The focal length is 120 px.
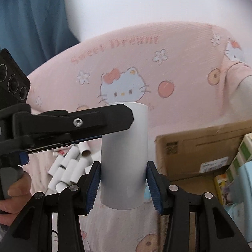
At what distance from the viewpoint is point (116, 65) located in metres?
0.43

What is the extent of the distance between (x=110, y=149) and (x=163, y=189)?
5.3 cm

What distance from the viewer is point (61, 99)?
0.51m

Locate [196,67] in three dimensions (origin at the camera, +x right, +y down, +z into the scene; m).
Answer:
(0.262, -0.219, 0.365)

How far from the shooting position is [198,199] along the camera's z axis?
0.06 meters

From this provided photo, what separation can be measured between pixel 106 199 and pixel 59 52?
2.019 feet

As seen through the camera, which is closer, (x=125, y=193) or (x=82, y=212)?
(x=82, y=212)

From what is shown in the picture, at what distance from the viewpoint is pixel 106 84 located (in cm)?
47.2

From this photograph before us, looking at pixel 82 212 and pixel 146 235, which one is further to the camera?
pixel 146 235

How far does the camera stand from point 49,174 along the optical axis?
405mm

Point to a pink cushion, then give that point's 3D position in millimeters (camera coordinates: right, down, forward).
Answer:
(141, 76), at (63, -194, 457)

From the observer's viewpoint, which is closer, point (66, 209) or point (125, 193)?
point (66, 209)

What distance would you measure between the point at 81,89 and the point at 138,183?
18.90 inches

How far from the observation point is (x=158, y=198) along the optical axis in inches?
2.69

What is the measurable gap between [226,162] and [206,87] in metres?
0.28

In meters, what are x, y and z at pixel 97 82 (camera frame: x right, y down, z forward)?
(-0.114, -0.176, 0.468)

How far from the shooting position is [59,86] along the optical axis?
0.47m

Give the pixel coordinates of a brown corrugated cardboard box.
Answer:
[198, 141]

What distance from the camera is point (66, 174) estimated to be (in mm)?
377
